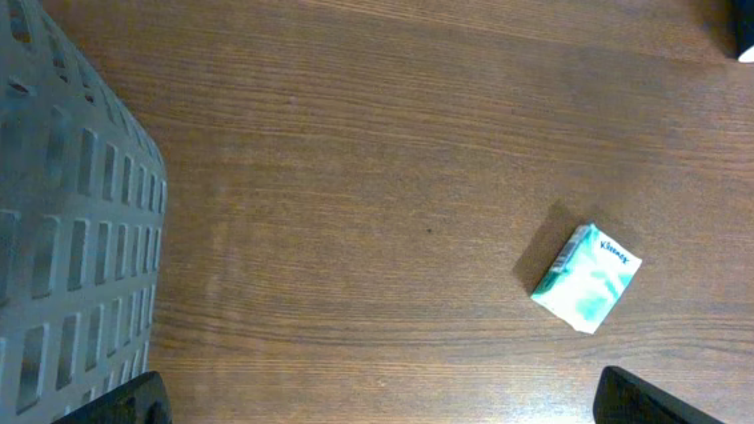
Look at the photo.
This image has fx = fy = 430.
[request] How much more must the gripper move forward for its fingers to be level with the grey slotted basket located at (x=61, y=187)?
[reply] 72 mm
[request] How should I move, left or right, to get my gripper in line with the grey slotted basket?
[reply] left
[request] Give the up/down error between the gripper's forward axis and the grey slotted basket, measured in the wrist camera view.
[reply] up 23 mm
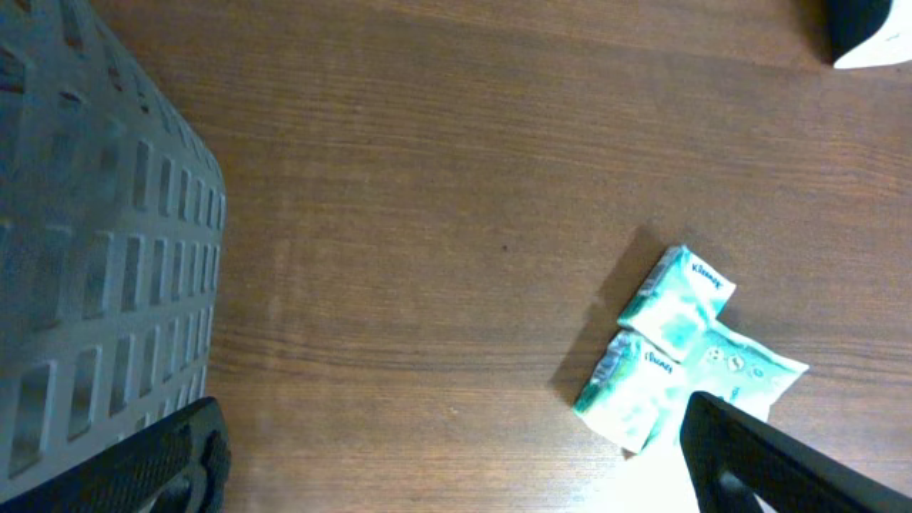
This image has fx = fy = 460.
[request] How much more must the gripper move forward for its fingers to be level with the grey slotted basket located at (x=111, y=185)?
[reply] 72 mm
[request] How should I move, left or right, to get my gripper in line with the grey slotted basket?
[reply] left
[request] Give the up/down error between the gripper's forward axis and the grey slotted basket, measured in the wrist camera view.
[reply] up 28 mm
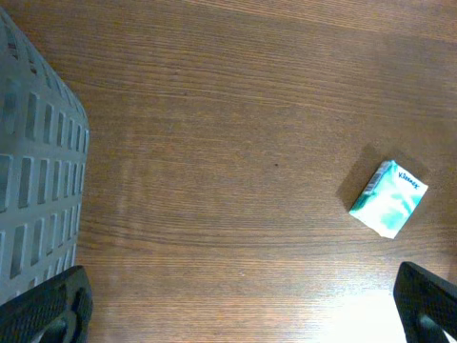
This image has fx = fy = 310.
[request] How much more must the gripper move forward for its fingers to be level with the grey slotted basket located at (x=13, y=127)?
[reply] 72 mm
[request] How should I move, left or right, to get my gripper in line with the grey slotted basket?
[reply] left
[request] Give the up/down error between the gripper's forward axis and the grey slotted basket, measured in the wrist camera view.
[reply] up 27 mm
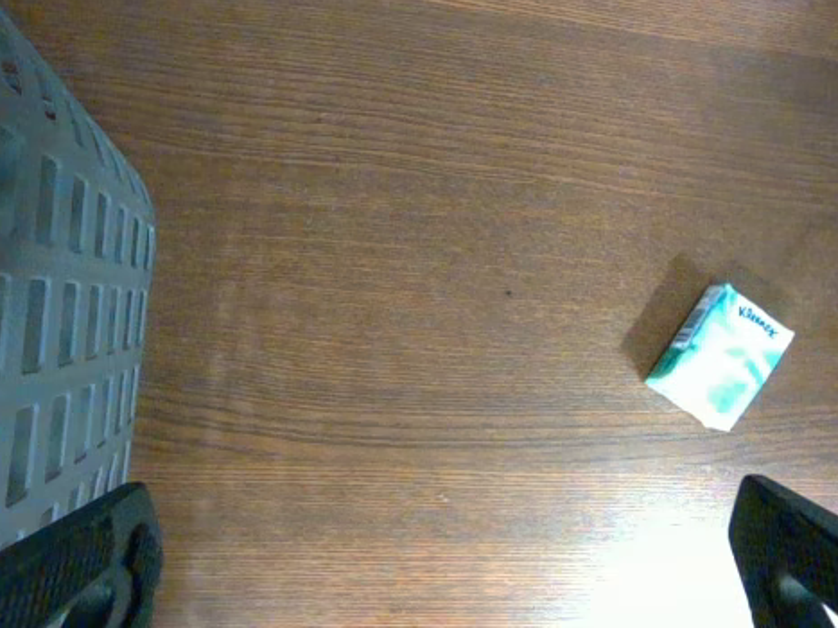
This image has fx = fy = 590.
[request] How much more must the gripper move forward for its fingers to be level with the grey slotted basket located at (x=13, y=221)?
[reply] 72 mm
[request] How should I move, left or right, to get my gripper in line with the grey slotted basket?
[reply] left
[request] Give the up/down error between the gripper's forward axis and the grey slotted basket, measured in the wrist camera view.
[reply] up 27 mm
